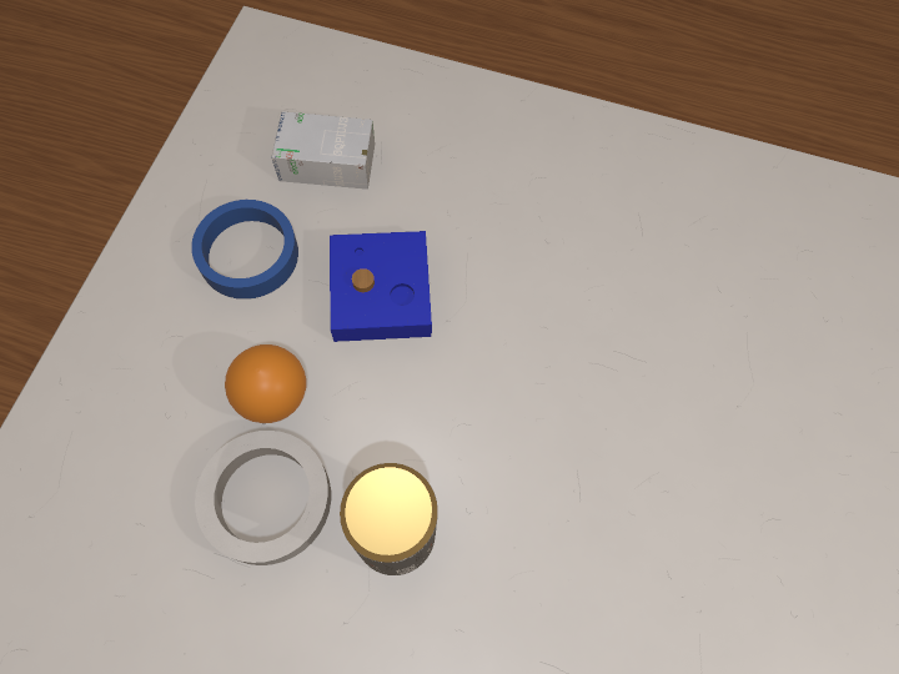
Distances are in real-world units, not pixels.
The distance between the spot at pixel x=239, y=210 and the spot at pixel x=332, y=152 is 4.1 inches.
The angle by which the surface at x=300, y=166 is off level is 89°.
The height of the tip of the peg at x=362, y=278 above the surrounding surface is 0.3 inches.
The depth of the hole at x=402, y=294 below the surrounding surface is 0.2 inches.
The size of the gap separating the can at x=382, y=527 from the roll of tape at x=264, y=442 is 1.0 inches.
